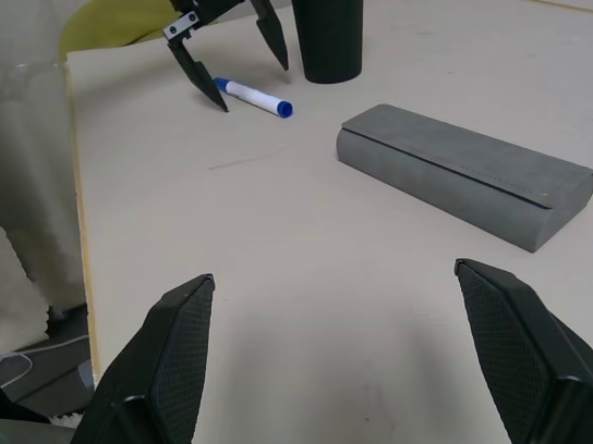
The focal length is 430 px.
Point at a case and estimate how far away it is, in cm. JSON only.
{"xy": [467, 174], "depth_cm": 25.2}
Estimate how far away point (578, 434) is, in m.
0.079
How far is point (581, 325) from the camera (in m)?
0.201
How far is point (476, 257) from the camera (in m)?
0.240
